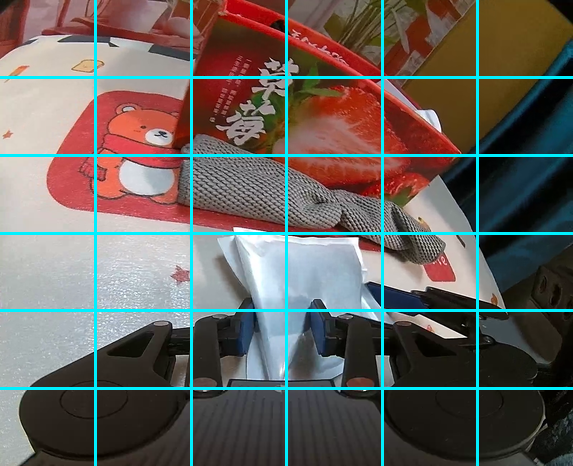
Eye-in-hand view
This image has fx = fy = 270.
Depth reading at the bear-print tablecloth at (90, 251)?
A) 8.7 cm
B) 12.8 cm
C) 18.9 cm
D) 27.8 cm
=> B
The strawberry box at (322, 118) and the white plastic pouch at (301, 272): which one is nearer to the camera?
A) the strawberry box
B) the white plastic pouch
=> B
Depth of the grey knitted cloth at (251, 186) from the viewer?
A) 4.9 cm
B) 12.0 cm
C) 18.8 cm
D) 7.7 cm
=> C
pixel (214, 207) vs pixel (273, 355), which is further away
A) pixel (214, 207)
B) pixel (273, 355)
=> A
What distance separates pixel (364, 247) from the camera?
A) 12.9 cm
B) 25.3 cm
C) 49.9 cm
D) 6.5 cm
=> B
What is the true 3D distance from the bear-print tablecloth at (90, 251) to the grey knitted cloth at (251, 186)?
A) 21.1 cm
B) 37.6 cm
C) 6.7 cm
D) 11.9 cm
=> D
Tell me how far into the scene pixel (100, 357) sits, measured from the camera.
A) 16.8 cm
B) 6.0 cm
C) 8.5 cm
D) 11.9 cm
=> B
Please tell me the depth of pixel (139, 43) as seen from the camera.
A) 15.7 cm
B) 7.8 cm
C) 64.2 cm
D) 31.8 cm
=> D
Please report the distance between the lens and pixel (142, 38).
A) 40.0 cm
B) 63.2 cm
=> A
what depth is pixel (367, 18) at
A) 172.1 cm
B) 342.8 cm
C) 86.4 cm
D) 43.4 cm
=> D
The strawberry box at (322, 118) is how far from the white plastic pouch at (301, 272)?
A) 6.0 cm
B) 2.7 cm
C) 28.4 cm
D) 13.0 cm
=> D
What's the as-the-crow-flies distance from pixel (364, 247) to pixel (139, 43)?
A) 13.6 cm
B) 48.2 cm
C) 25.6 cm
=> B
